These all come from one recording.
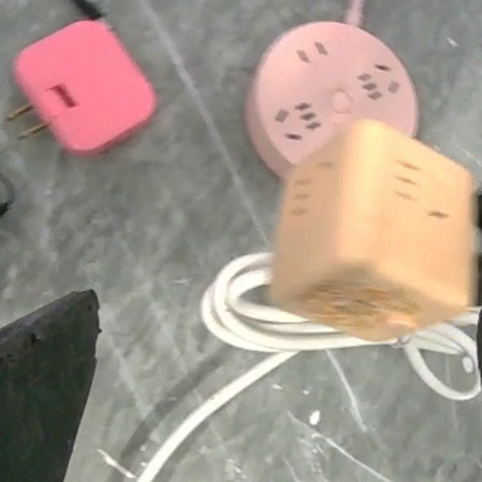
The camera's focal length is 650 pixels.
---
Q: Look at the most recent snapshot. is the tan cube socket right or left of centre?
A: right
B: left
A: A
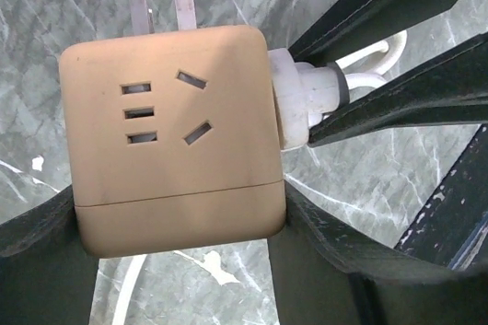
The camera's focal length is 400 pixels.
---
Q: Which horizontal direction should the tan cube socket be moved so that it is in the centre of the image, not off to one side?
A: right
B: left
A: A
